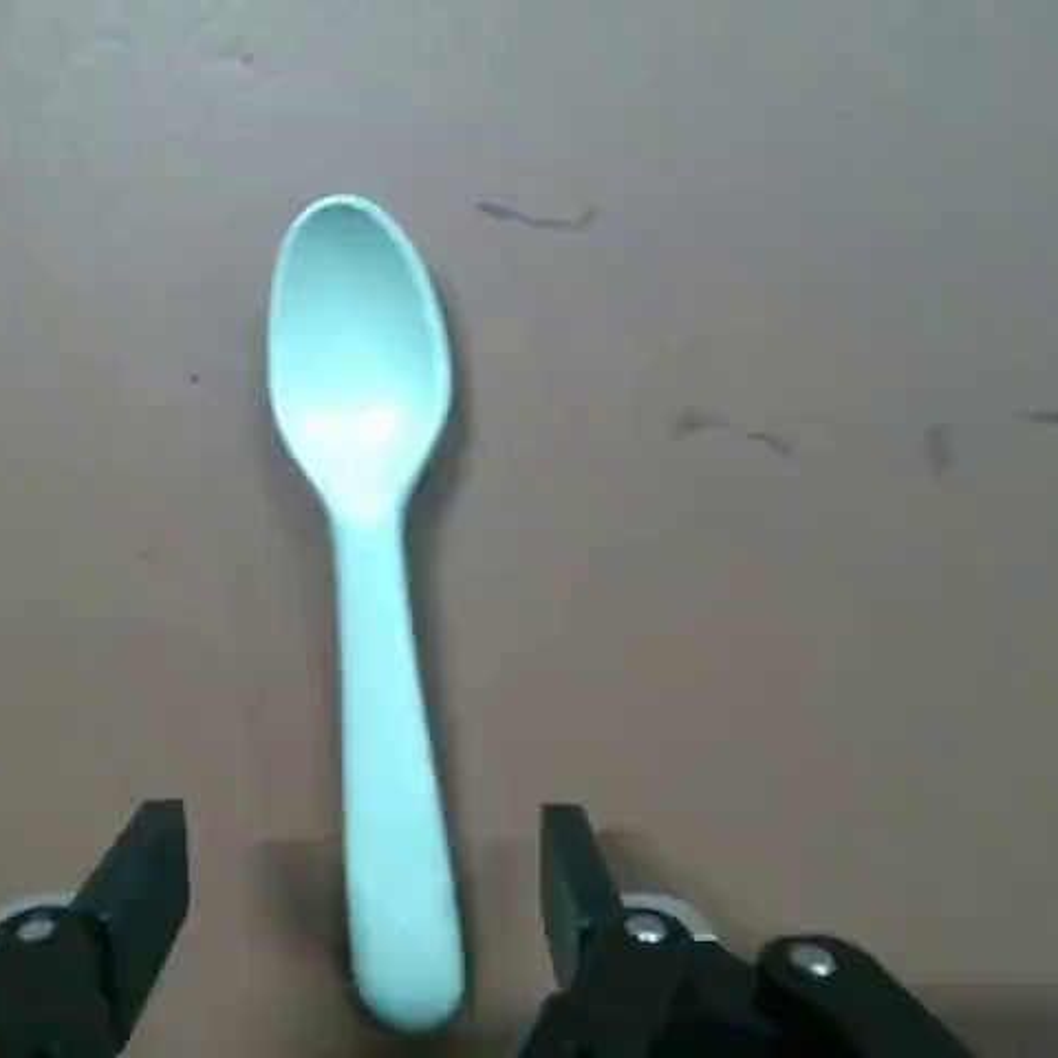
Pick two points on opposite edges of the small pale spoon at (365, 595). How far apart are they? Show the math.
Actual size ≈ 15.0 cm
Endpoints: (355, 196), (376, 1016)
Size in pixels = √((376 - 355)² + (1016 - 196)²) = 820 px
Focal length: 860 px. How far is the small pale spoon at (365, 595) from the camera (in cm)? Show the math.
Distance from the camera = focal length × actual size / size in pixels = 860 × 15.0 / 820 = 15.7 cm
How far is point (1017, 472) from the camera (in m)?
0.145
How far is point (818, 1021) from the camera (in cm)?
8.7
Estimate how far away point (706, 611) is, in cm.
15.6
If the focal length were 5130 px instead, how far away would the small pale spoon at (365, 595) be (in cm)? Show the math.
Distance from the camera = focal length × actual size / size in pixels = 5130 × 15.0 / 820 = 93.8 cm
